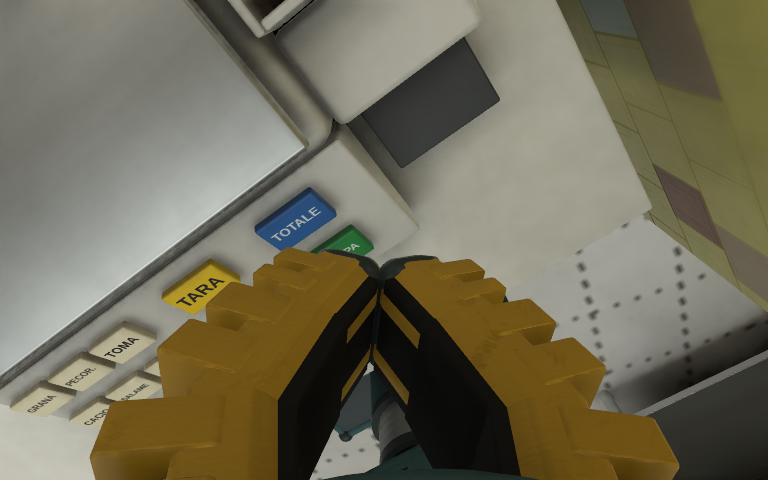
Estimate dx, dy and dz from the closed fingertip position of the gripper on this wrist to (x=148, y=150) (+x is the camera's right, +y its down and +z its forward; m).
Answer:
(-0.129, -0.071, 0.144)

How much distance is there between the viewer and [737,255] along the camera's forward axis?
0.585 meters

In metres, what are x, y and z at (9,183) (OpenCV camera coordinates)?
(-0.212, -0.032, 0.265)

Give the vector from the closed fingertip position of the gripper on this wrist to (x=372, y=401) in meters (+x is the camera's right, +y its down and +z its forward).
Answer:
(-0.018, 0.264, 0.710)

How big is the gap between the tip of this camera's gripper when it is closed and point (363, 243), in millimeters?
234

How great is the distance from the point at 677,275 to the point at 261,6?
5.423 ft

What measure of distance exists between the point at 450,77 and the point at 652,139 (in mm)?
425

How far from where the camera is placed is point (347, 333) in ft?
0.318

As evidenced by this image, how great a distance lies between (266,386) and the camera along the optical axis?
7.4cm

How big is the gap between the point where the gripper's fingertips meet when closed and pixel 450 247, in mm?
309

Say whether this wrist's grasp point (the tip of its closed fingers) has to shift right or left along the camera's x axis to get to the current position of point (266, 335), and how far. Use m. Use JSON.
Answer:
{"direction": "left", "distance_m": 0.019}

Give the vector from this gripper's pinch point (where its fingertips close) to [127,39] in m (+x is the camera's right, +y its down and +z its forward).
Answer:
(-0.126, -0.122, 0.117)

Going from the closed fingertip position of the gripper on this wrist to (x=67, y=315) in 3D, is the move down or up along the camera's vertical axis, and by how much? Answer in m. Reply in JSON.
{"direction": "down", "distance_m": 0.028}

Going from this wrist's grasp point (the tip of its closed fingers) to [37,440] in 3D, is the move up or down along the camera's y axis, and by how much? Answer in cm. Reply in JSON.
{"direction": "down", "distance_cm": 19.4}

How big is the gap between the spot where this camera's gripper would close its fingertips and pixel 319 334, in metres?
0.030

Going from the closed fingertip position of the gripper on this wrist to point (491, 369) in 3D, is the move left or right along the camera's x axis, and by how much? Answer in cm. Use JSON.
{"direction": "right", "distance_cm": 2.1}

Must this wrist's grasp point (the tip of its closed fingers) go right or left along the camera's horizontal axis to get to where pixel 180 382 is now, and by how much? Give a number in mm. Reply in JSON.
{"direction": "left", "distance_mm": 32}

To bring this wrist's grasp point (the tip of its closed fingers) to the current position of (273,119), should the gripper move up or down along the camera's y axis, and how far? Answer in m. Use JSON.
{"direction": "up", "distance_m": 0.088}

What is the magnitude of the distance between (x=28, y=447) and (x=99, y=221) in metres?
0.392

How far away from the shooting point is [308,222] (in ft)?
1.052
